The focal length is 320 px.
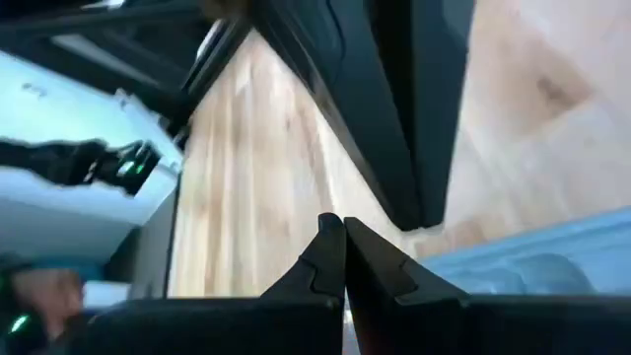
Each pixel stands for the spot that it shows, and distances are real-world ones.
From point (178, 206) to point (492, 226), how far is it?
1.185 feet

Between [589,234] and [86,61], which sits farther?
[86,61]

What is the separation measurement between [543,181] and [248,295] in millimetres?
187

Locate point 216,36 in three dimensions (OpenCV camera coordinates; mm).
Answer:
(-137, -196, 443)

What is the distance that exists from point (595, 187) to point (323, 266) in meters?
0.087

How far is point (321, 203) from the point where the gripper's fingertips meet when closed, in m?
0.082

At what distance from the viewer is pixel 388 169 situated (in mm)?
63

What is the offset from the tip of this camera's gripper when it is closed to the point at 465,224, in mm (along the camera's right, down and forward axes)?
(46, -1, 11)

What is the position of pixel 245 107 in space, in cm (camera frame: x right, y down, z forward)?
(-6.8, -7.0, 31.7)

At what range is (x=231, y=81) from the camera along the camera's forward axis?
37.4 cm

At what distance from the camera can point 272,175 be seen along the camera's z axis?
0.243 m

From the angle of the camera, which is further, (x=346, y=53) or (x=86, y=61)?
(x=86, y=61)

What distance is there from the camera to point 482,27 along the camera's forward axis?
0.141m

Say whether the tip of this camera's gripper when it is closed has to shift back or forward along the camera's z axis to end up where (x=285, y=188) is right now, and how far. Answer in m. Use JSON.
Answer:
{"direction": "forward", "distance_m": 0.115}

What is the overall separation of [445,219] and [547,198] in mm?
36

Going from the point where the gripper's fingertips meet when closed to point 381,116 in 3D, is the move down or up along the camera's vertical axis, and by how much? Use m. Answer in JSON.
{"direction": "up", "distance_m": 0.030}

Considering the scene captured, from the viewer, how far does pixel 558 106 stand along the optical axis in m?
0.110

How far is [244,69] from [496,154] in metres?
0.297

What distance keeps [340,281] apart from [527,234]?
0.244 ft

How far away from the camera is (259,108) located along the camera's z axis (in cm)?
29.2

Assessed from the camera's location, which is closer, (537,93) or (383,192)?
(383,192)

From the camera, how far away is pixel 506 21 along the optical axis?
0.133 metres

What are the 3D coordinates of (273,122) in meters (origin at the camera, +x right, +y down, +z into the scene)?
(-0.034, -0.046, 0.264)

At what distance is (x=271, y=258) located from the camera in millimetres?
214

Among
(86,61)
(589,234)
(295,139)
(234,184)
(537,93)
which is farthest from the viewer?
(86,61)

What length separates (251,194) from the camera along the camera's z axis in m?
0.259

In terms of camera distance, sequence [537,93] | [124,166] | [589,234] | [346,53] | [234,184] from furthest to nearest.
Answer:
[124,166] > [234,184] > [537,93] > [589,234] > [346,53]
